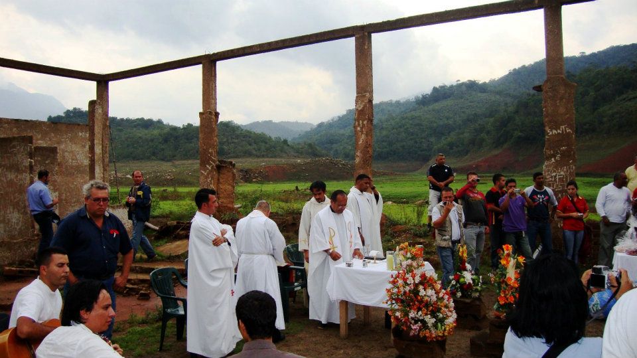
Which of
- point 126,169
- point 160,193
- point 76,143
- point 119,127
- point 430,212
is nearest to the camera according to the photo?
point 430,212

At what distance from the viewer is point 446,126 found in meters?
48.3

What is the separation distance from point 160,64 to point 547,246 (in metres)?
11.5

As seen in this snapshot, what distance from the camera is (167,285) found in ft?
21.8

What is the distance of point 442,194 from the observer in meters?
7.54

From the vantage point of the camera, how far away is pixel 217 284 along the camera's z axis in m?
5.96

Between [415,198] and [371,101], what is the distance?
780cm

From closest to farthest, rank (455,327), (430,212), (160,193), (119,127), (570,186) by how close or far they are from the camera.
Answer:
(455,327)
(570,186)
(430,212)
(160,193)
(119,127)

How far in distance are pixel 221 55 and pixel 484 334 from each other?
10.6 meters

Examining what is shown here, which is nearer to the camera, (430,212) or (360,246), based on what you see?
(360,246)

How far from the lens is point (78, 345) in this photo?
111 inches

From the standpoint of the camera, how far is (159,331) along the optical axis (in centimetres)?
695

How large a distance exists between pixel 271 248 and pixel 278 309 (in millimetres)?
866

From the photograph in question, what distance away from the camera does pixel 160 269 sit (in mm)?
6531

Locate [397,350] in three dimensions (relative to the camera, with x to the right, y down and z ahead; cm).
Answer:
(92, 200, 576)

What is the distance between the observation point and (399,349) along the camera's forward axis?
5.57 meters

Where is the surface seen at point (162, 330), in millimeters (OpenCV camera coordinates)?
(-1978, 1923, 6250)

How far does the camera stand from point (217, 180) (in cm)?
1447

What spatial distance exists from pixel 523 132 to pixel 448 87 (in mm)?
51770

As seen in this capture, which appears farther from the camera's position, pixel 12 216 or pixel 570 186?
pixel 12 216

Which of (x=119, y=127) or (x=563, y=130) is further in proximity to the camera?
(x=119, y=127)

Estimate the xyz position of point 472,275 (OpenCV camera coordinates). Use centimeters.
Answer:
(215, 135, 687)

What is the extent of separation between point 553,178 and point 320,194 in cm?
482
